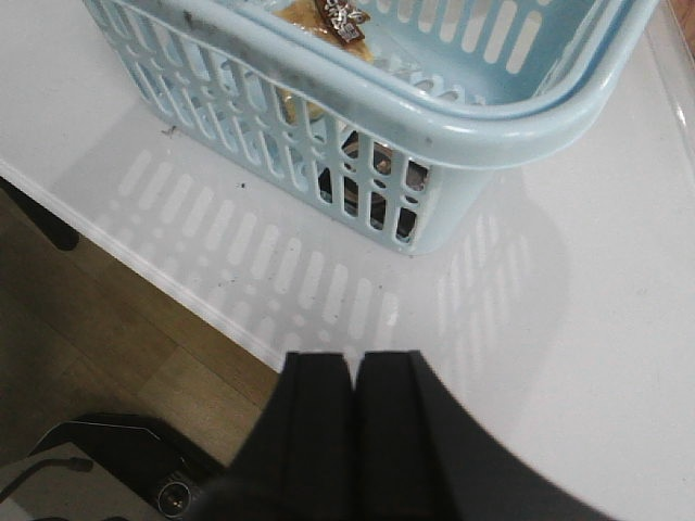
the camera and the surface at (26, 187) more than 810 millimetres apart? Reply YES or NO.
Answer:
NO.
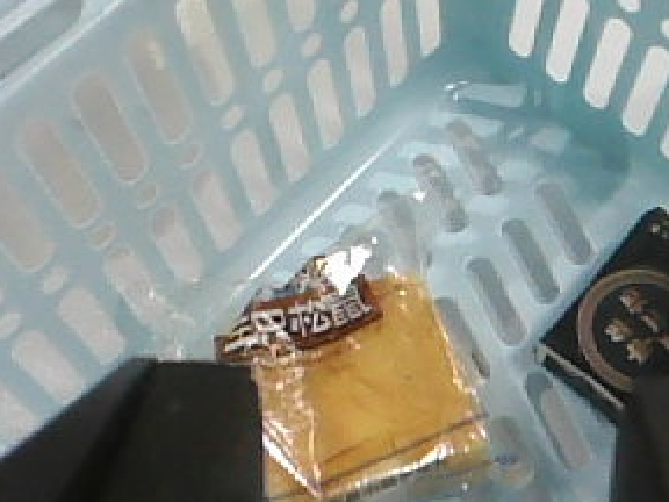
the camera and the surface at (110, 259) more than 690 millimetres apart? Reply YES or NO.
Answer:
NO.
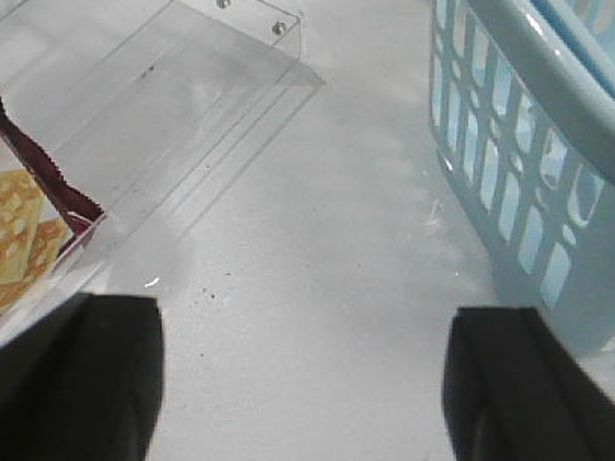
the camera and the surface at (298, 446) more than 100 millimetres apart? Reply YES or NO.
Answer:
YES.
